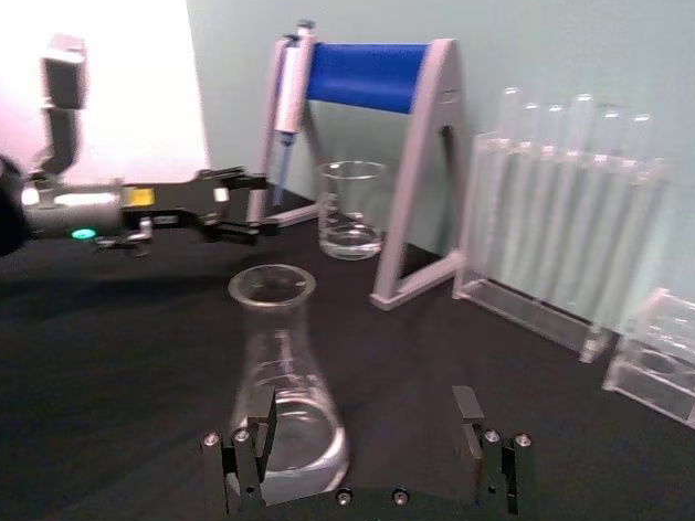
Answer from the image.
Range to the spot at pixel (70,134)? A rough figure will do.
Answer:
34 centimetres
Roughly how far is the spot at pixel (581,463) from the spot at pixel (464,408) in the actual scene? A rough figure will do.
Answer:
22 centimetres
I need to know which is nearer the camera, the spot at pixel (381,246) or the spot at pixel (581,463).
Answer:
the spot at pixel (581,463)
